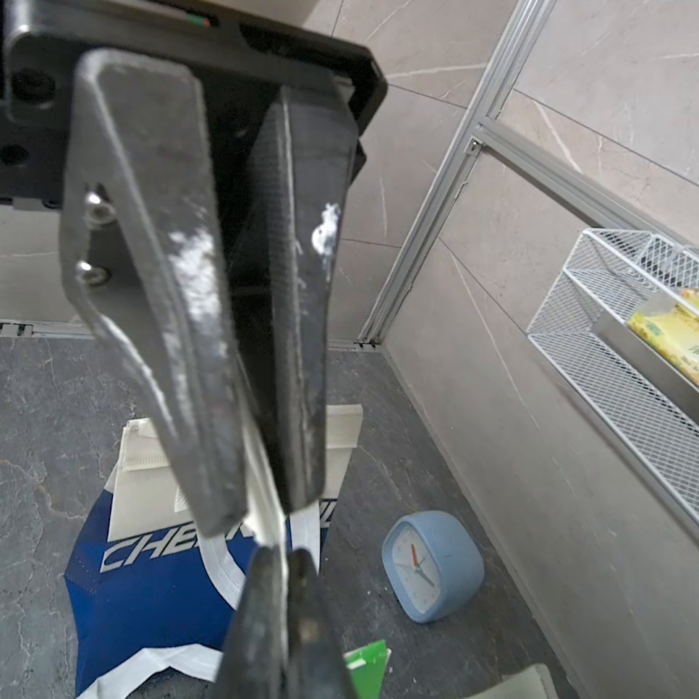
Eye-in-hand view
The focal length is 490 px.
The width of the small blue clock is 107 millimeters.
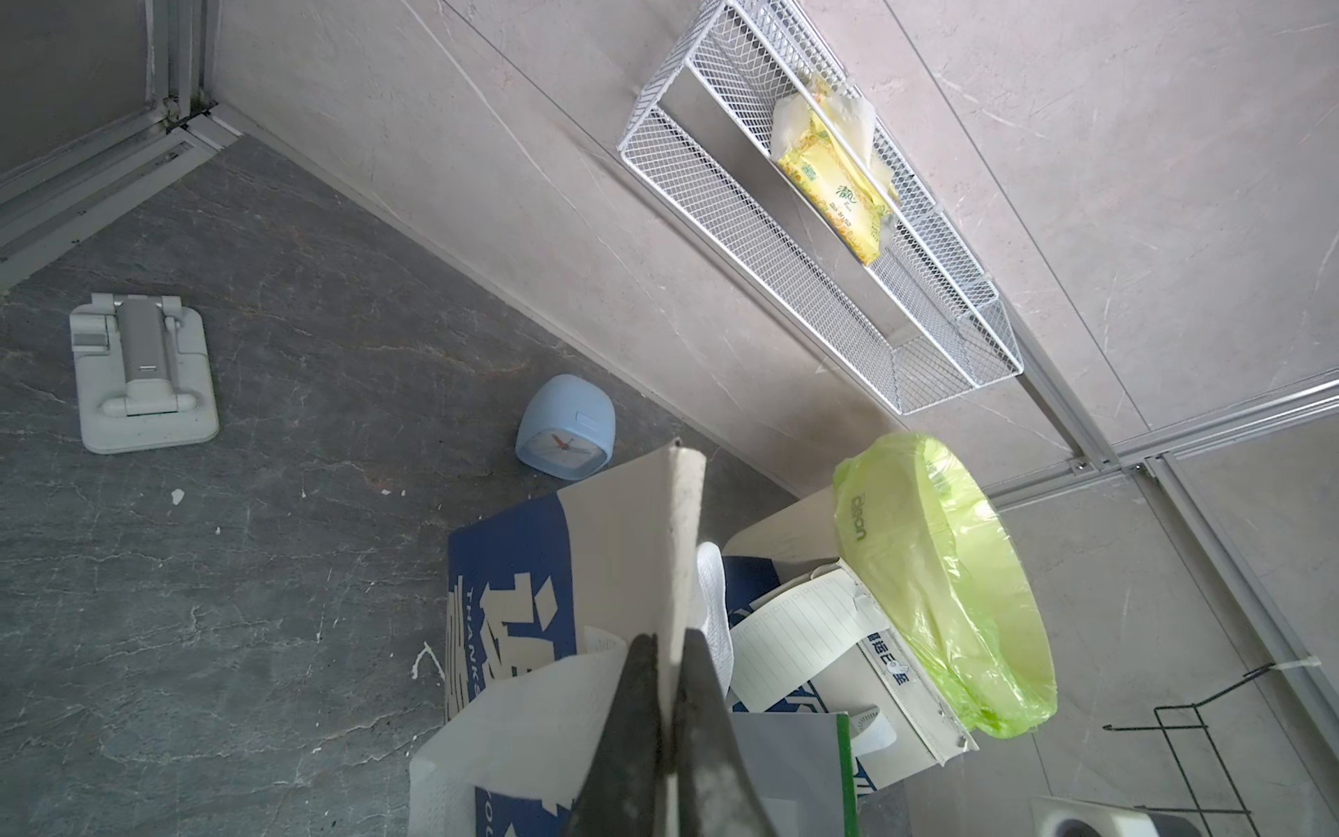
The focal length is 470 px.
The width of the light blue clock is 97 millimeters.
